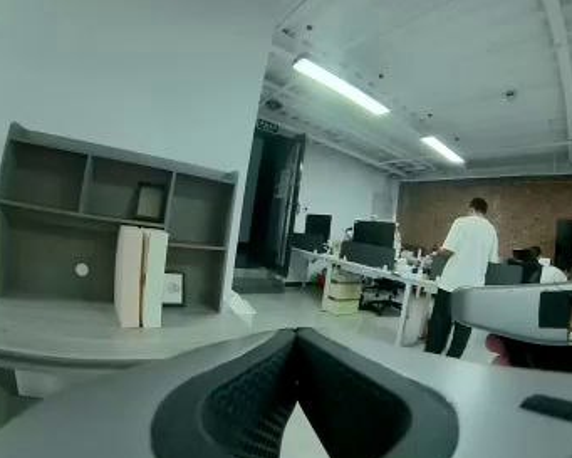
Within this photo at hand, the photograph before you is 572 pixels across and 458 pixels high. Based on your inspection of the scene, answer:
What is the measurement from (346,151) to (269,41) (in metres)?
3.38

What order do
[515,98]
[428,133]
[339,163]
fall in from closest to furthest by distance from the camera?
[515,98]
[428,133]
[339,163]

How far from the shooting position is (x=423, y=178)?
4.82 meters

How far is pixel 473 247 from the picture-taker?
176.5 centimetres

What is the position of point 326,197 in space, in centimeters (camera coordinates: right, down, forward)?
(69.7, -54.9, 432.8)

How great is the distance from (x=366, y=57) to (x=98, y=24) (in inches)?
88.09

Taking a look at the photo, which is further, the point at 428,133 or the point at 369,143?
the point at 369,143

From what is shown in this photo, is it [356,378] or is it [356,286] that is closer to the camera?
[356,378]

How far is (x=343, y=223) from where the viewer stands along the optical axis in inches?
179.76

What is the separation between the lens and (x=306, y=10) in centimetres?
161.8

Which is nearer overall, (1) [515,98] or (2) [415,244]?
(1) [515,98]

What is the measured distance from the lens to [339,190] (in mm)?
4479

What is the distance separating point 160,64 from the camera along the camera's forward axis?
88.2cm

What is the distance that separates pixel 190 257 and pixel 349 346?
1.07 meters

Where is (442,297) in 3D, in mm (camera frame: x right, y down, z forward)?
(1231, 562, 1814)

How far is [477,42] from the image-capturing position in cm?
150.4

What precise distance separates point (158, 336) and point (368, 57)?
2689 mm

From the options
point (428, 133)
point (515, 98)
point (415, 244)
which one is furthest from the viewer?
point (415, 244)

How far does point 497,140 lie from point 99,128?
4.63m

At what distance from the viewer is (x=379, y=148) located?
13.806 ft

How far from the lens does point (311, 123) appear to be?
3756mm

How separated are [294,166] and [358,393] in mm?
3789

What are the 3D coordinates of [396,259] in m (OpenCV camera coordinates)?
(1.170, 0.331, 2.569)
